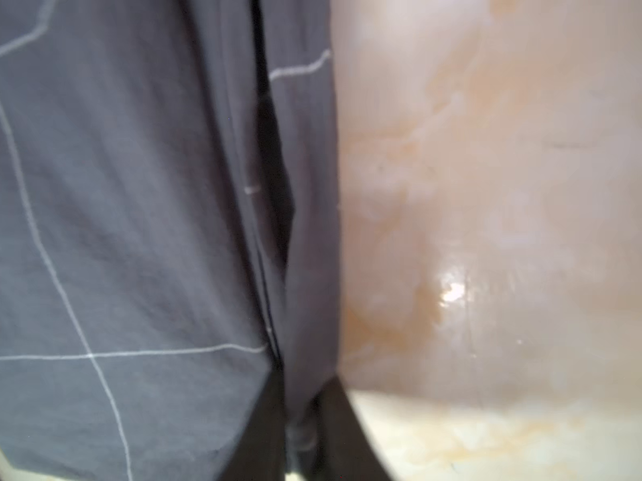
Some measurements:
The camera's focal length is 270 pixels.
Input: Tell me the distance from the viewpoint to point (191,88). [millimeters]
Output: 65
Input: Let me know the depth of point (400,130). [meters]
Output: 0.076
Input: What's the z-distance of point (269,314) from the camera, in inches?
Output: 3.6
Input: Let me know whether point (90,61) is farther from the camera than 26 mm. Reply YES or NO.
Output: YES
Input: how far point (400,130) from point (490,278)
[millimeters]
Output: 48
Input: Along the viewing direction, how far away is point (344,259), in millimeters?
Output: 88
